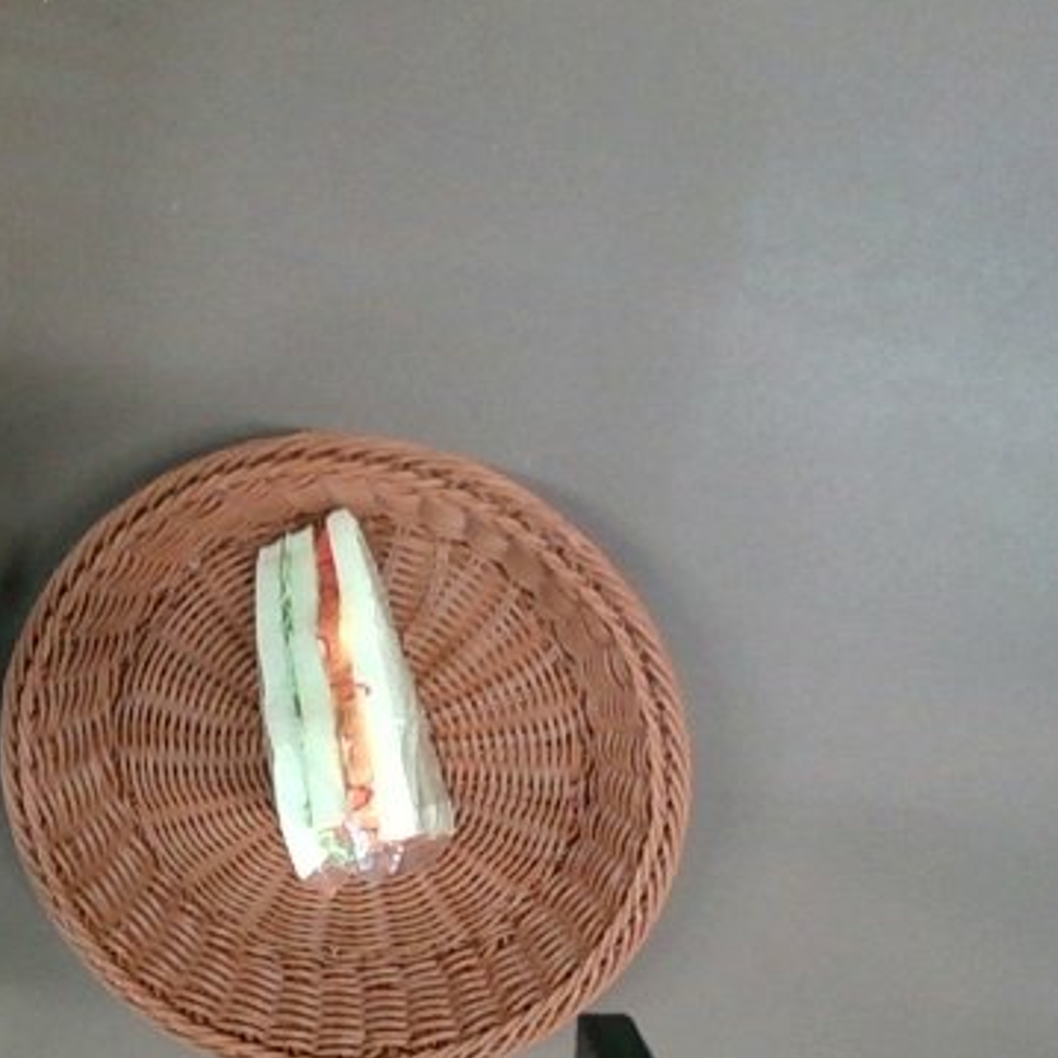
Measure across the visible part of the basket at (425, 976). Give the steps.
Actual size ≈ 28.8 cm
Edges: (5, 703), (686, 817)
Apparent size = √((686 − 5)² + (817 − 703)²) = 690 px
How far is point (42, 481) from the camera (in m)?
0.51
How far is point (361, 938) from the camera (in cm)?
54.7
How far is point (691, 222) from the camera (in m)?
0.46
